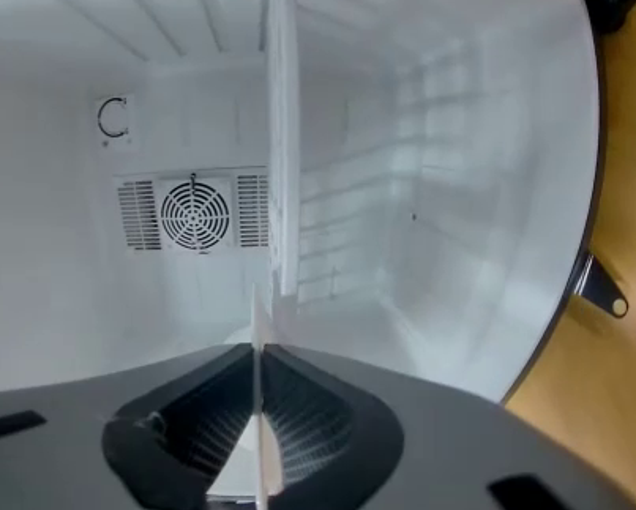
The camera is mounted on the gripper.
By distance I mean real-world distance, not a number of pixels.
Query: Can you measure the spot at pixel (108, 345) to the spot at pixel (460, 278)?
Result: About 15.7 in.
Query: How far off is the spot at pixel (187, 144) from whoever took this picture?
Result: About 8.2 in.
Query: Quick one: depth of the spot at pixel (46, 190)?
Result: About 4.9 in.
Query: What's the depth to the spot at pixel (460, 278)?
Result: About 8.5 in.
